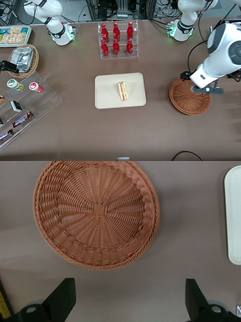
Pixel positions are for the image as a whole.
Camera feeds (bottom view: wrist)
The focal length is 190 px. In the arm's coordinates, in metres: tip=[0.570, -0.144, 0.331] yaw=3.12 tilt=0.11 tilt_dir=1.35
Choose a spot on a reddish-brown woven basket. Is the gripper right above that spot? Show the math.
Reddish-brown woven basket: pixel (96, 206)
Going straight down, the gripper lands at: (142, 208)
Gap right in the picture ≈ -0.114 m
Gap up in the picture ≈ 0.005 m
Picture right, in the arm's axes = (cos(yaw), sin(yaw)) = (cos(3.12), sin(3.12)) = (-1.000, 0.022)
Picture up, in the arm's axes = (-sin(yaw), cos(yaw)) = (-0.022, -1.000)
Move = gap right × picture right + gap up × picture up = -0.114 × (-1.000, 0.022) + 0.005 × (-0.022, -1.000) = (0.114, -0.008) m
Goal = tip + move = (0.570, -0.144) + (0.114, -0.008) = (0.684, -0.152) m
Distance to move = √(0.114² + (-0.008)²) = 0.114 m
Lined up (within 0.02 m)? 0.114 ≥ 0.02, so no
